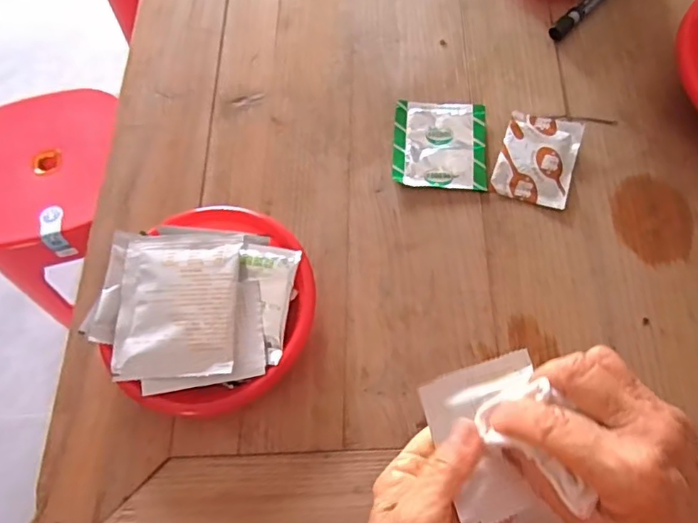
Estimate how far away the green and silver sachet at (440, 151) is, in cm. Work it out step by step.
Opposite edges: (392, 146), (486, 146)
Physical size ≈ 7.6 cm
Size in pixels = 486 - 392 = 94 px
Focal length ≈ 550 px
Distance = focal length * physical size / size in pixels = 550 * 7.6 / 94 = 44.5 cm
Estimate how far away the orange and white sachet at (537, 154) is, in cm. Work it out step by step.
Opposite edges: (548, 117), (527, 202)
Physical size ≈ 7.0 cm
Size in pixels = sqrt((548 - 527)^2 + (202 - 117)^2) = 88 px
Distance = focal length * physical size / size in pixels = 550 * 7.0 / 88 = 43.8 cm
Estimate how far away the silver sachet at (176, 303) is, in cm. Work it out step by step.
Opposite edges: (167, 241), (167, 377)
Physical size ≈ 9.1 cm
Size in pixels = 377 - 241 = 136 px
Distance = focal length * physical size / size in pixels = 550 * 9.1 / 136 = 36.8 cm
